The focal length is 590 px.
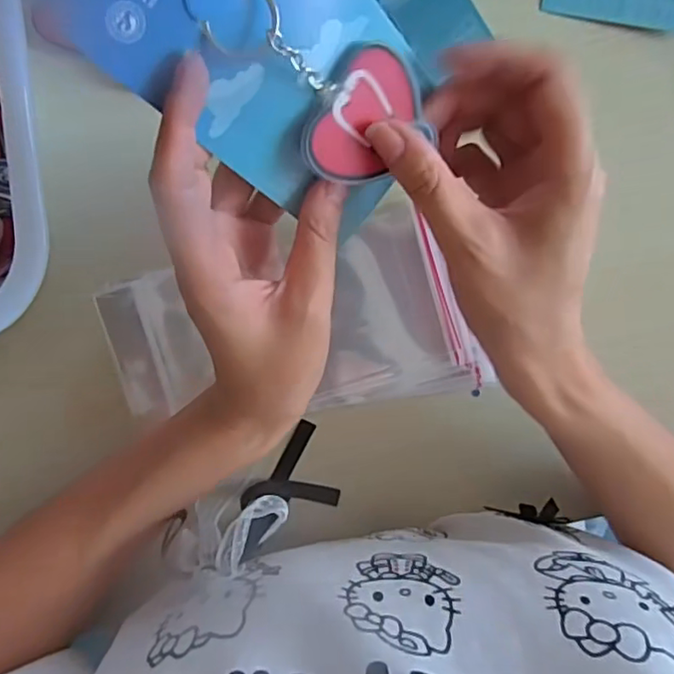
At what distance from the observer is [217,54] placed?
0.192 metres

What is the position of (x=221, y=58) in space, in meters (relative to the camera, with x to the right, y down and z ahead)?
(-0.040, -0.095, 0.193)

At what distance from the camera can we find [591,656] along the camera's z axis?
0.215 m

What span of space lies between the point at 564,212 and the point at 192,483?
19.4 cm

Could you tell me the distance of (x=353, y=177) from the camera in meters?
0.231

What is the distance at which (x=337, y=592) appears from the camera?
0.801ft

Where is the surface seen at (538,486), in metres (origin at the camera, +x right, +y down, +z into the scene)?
(0.109, 0.081, 0.344)

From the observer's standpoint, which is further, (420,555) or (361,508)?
(361,508)

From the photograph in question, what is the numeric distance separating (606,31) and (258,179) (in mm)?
237

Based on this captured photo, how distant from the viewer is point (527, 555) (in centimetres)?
26.5

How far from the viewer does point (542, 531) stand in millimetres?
292

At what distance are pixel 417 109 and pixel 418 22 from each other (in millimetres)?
117

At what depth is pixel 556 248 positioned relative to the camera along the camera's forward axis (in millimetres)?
228

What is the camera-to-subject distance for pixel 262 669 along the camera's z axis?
0.696 feet

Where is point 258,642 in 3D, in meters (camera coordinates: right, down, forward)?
(-0.030, 0.110, 0.220)

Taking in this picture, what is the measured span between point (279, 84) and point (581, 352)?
0.525 feet

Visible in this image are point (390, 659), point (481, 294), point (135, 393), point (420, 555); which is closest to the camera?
point (390, 659)

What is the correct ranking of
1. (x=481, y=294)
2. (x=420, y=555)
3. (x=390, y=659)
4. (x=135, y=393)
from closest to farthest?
(x=390, y=659), (x=481, y=294), (x=420, y=555), (x=135, y=393)

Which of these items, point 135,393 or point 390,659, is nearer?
point 390,659

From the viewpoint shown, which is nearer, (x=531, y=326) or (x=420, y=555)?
(x=531, y=326)

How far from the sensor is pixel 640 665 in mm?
211

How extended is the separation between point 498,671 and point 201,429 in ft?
0.473

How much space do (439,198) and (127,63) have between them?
0.391ft
